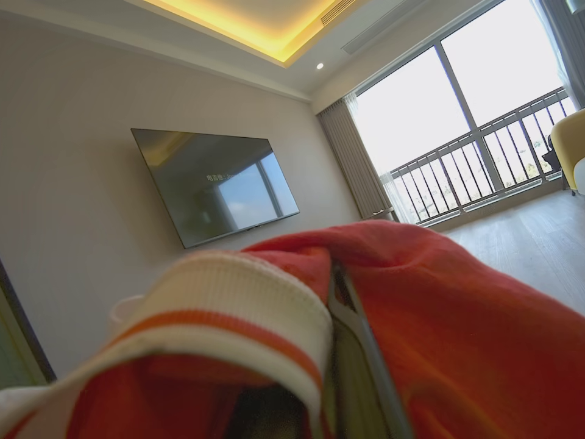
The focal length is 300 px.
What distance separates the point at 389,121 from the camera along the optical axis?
3413 mm

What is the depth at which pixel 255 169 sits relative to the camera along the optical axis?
7.632ft

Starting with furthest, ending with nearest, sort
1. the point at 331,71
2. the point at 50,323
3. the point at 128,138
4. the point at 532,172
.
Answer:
the point at 331,71
the point at 532,172
the point at 128,138
the point at 50,323

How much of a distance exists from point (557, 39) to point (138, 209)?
343.5cm

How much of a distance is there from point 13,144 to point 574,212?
10.230 feet

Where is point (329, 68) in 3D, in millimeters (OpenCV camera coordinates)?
(414, -1680, 3309)

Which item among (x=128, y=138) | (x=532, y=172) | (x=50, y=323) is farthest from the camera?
(x=532, y=172)

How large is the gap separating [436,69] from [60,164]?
10.886 feet

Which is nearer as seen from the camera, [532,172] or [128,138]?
[128,138]

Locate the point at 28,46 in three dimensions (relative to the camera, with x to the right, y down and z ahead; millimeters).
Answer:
(-1335, -877, 1571)

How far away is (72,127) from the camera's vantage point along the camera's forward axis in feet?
5.152

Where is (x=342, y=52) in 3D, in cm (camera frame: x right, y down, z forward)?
(53.1, -175.5, 311.0)

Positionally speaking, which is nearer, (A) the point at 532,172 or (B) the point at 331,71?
(A) the point at 532,172

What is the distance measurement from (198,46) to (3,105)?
1.446 meters

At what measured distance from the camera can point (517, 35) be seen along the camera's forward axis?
2.572 m

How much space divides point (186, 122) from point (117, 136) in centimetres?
51.5

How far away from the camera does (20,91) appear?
1.459 metres

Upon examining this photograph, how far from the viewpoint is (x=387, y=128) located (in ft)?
11.276

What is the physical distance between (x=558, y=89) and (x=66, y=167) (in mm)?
3725

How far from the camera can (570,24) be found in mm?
2203

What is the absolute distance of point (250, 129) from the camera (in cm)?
264.2

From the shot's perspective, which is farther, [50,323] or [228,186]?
[228,186]

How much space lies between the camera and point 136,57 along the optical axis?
2.062 meters
